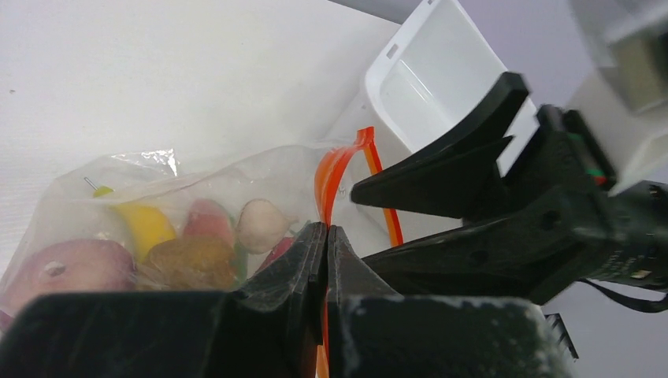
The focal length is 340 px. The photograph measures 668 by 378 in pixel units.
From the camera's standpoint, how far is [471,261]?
0.145 metres

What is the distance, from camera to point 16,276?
0.234 meters

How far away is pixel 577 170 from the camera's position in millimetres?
132

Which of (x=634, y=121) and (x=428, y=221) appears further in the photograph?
(x=428, y=221)

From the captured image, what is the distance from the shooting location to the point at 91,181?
0.288 m

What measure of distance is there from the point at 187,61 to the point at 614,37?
39.3cm

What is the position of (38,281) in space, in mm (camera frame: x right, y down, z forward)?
(-199, 59, 224)

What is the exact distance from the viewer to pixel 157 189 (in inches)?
12.47

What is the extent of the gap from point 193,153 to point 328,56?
0.301 meters

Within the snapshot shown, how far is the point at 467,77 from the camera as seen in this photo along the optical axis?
26.19 inches

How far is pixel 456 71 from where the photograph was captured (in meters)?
0.666

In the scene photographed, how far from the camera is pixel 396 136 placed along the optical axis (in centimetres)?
33.5

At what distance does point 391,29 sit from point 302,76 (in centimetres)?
32.8

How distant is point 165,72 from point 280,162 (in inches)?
6.20

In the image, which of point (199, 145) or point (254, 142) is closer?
point (199, 145)

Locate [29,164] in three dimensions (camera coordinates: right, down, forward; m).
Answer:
(-0.244, -0.022, 0.266)

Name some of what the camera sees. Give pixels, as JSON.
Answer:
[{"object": "zipper strip", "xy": [335, 169]}]

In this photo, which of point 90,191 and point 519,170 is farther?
point 90,191
